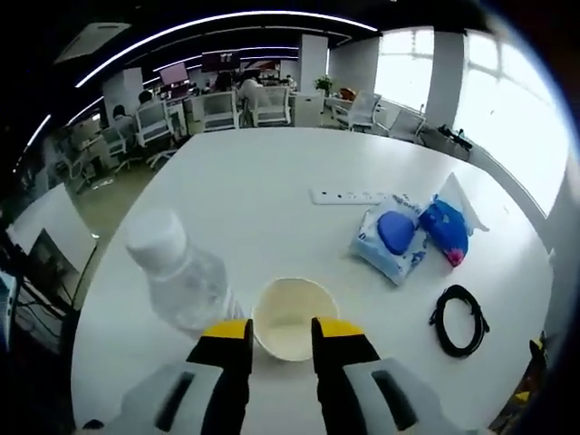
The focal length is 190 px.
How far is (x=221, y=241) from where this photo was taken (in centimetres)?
31.1

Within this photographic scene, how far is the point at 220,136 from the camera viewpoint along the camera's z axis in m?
0.767

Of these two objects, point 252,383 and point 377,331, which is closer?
point 252,383

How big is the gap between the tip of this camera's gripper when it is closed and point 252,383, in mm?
130

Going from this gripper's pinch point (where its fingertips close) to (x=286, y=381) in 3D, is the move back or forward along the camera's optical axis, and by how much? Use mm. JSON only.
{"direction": "forward", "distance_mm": 38}

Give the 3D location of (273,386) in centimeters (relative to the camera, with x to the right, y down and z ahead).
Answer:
(-1.5, 17.2, 15.7)

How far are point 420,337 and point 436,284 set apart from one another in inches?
4.06

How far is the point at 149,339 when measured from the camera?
18.0cm

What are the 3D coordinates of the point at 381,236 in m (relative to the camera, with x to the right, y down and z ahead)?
(0.158, 0.010, 0.292)

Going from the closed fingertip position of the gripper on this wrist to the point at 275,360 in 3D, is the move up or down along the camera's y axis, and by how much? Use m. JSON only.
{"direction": "down", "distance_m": 0.098}

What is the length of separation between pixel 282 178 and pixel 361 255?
0.903ft

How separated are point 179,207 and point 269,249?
0.806 feet

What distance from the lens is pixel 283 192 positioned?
0.409 m

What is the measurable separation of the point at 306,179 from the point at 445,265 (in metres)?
0.364

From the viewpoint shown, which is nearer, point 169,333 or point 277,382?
point 277,382

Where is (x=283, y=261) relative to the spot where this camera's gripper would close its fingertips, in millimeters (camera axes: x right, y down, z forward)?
(-3, -4, 157)

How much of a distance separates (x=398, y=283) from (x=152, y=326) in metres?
0.365

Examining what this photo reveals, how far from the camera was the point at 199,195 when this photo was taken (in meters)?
0.413

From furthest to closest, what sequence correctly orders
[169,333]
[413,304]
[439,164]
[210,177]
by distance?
[439,164] → [210,177] → [413,304] → [169,333]

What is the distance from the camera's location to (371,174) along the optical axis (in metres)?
0.480

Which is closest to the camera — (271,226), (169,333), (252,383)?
(252,383)

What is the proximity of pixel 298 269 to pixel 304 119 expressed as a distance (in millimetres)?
3177

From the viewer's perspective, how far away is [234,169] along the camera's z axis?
19.85 inches

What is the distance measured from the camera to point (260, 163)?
1.714 ft

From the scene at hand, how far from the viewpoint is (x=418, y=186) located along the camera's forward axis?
0.451m

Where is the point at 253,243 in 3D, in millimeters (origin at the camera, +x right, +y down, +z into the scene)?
(-55, 22, 307)

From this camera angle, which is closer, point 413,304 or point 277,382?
point 277,382
